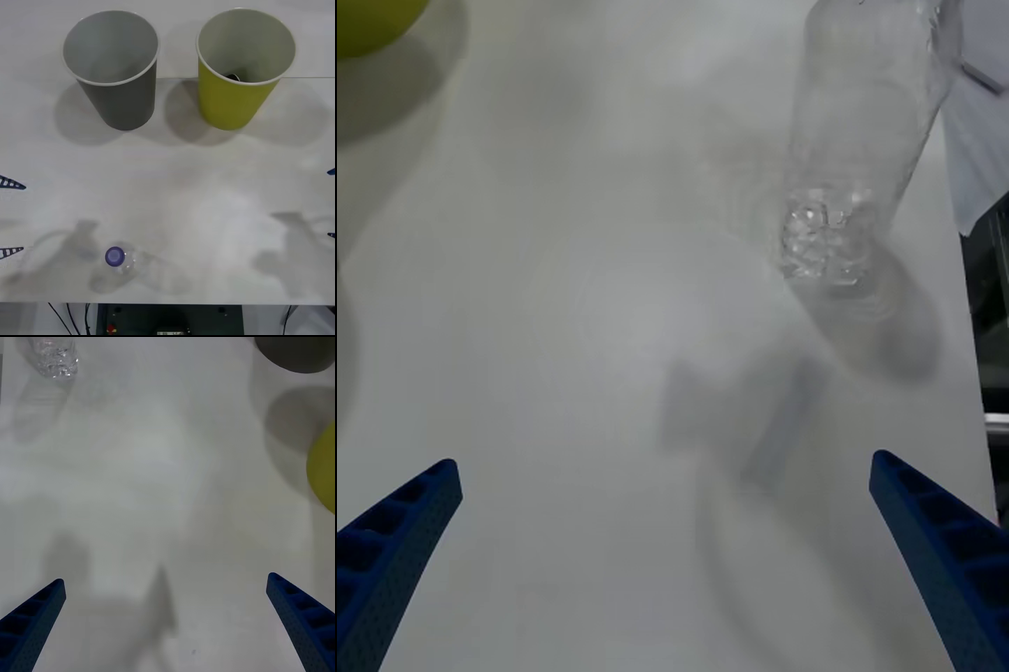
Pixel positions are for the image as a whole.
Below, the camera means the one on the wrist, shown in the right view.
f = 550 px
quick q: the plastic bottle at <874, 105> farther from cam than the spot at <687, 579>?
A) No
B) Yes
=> A
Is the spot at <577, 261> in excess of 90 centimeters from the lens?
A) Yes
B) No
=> B
